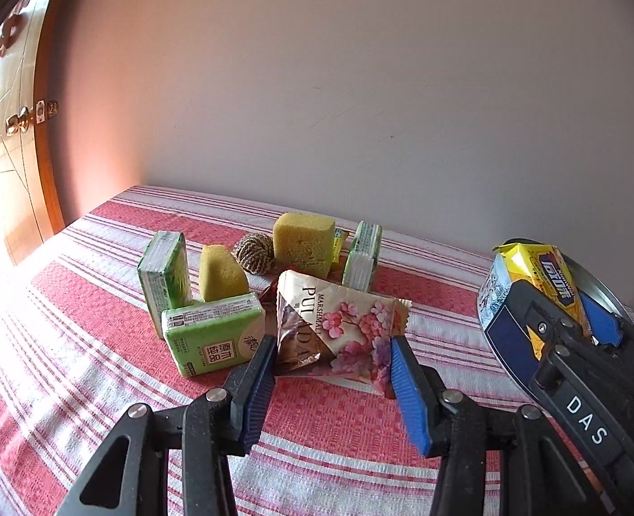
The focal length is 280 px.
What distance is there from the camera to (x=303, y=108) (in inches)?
14.08

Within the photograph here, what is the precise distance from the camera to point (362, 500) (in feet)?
0.378

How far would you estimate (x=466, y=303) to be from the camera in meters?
0.288

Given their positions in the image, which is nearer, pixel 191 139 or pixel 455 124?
pixel 455 124

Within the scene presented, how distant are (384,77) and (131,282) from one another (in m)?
0.395

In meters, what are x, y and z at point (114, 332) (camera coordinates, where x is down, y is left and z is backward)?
(0.063, 0.182, -0.192)

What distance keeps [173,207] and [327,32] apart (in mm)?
351

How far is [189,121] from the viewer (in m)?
0.404

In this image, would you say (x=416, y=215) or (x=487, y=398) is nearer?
(x=487, y=398)

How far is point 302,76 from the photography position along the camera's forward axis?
0.332m

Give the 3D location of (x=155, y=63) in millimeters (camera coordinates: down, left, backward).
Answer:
(-361, 303, -351)

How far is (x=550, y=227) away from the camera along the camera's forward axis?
33.5cm

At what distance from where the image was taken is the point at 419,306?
0.276m

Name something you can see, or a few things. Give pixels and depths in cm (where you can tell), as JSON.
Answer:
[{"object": "marshmallow packet", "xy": [343, 330], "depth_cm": 10.5}, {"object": "small yellow packet", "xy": [339, 241]}, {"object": "large sponge", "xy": [303, 244], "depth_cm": 26.0}, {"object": "metal bowl", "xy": [597, 286]}]

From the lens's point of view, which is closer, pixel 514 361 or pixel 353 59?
pixel 514 361

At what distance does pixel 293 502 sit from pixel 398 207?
15.19 inches

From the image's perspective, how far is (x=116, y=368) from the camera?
0.538ft

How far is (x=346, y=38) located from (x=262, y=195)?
0.281 meters
